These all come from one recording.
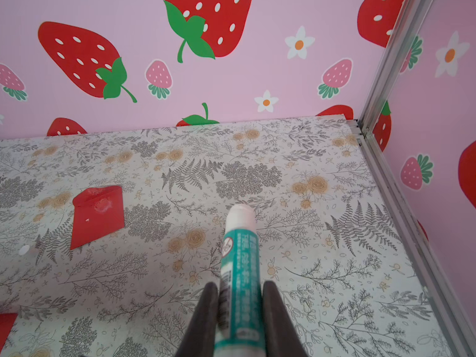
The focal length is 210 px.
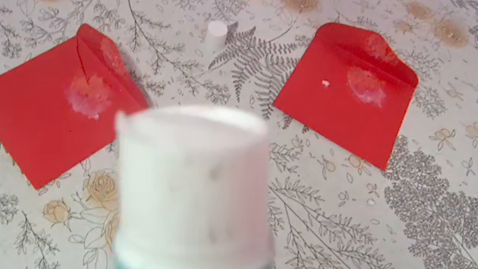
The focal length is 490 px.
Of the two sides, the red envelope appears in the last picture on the right.
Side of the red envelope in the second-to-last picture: left.
